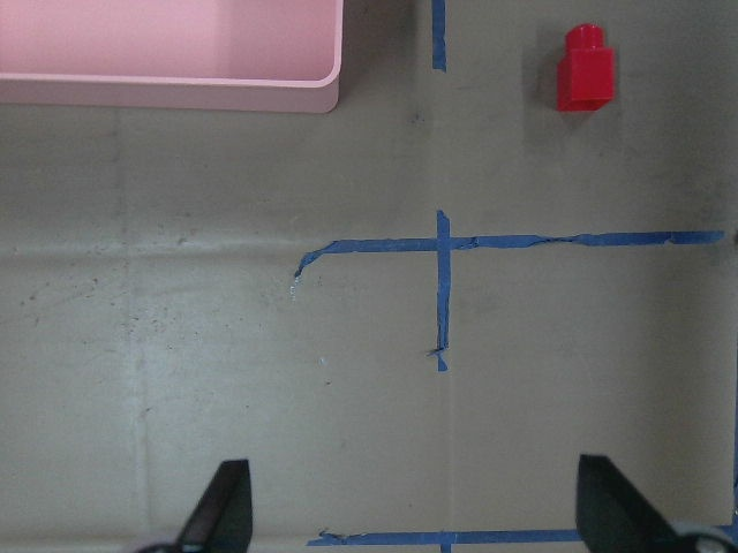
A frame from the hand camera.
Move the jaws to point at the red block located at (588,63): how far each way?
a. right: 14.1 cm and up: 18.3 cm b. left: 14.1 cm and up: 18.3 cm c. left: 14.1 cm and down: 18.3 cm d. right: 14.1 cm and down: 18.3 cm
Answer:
a. right: 14.1 cm and up: 18.3 cm
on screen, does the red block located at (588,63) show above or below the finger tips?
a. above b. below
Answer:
a. above
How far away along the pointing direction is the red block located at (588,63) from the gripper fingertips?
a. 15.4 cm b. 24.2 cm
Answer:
b. 24.2 cm
